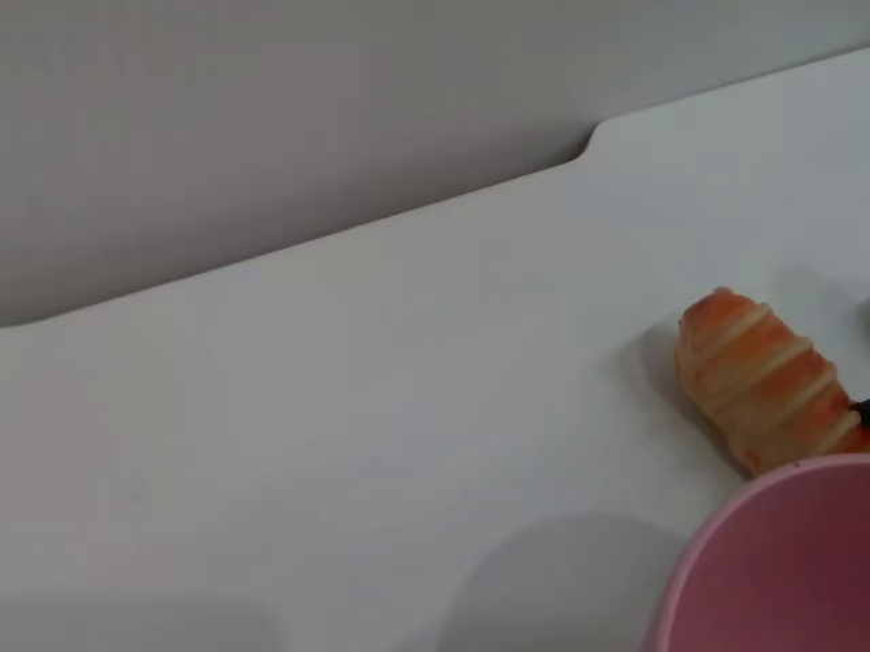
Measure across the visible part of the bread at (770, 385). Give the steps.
True size: about 5.1 cm
Opposite edges: (714, 428), (817, 350)
Size in the image = sqrt((817 - 714)^2 + (428 - 350)^2) = 129 px
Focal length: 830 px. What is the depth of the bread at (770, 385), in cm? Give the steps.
Depth = focal length * true size / size in the image = 830 * 5.1 / 129 = 32.8 cm
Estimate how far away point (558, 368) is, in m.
0.361
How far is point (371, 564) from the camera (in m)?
0.281
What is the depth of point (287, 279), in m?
0.362
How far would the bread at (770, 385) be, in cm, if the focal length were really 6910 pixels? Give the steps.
Depth = focal length * true size / size in the image = 6910 * 5.1 / 129 = 273.2 cm
